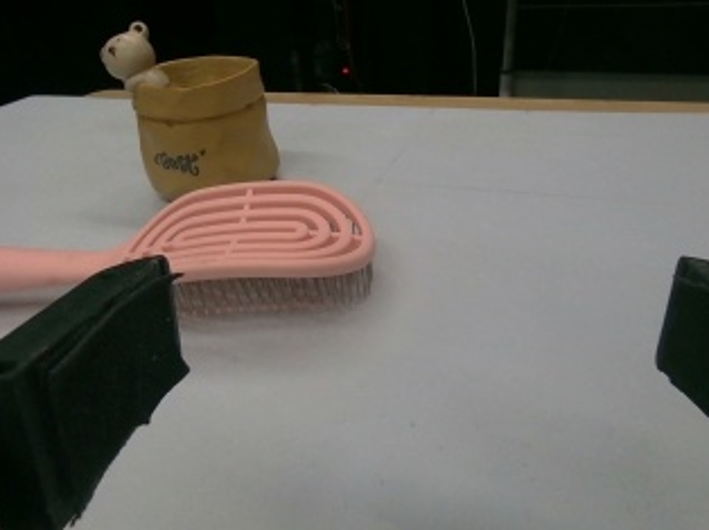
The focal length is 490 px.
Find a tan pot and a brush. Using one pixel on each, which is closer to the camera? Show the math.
Tan pot: pixel (208, 147), depth ≈ 28.5 cm
Brush: pixel (265, 242), depth ≈ 21.3 cm
Depths: 21.3 < 28.5
Closer to the camera: brush
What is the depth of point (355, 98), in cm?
51.7
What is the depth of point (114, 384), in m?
0.070
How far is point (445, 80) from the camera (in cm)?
169.8
